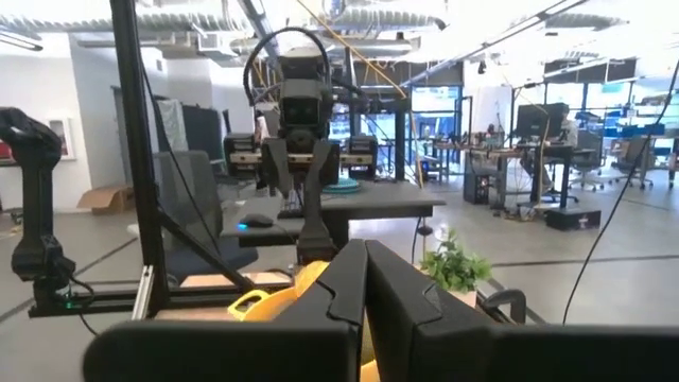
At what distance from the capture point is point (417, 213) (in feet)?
3.905

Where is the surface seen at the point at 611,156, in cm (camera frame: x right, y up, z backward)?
(423.5, 56.7, -525.1)

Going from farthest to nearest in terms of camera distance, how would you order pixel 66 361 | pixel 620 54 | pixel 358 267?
pixel 620 54 → pixel 66 361 → pixel 358 267

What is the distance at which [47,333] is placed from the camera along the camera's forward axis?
2157 mm

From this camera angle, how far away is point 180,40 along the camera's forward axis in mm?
4961

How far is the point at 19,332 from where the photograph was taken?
2176 millimetres

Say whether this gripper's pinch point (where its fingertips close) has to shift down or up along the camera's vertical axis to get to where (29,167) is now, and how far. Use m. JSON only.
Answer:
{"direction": "up", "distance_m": 0.073}

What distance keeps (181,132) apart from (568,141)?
5130 mm

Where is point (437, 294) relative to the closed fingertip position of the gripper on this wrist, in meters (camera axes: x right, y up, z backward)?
(0.010, -0.002, 0.040)

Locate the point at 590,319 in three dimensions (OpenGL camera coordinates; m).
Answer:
(1.594, -0.795, -2.142)

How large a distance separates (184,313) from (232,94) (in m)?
5.291

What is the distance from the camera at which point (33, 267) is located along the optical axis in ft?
2.435

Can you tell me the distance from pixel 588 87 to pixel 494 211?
2546mm

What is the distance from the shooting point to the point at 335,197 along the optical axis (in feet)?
4.195

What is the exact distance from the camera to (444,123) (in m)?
5.550

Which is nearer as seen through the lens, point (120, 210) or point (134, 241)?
point (134, 241)

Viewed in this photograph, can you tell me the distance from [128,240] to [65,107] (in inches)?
91.80

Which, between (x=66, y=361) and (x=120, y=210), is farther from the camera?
(x=120, y=210)

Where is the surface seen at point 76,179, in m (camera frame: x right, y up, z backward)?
(-3.708, 0.192, -4.871)

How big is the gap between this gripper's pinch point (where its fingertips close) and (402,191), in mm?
1279

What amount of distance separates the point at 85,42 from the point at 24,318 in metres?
4.101

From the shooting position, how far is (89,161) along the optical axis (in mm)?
4875

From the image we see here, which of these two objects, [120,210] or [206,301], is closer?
[206,301]

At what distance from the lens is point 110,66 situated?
5.231 m

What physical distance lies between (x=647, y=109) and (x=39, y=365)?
733.0 cm

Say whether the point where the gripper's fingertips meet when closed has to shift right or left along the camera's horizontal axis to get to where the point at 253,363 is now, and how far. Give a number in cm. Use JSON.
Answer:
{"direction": "left", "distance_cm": 1.9}

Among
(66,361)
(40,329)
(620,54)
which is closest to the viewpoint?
(66,361)
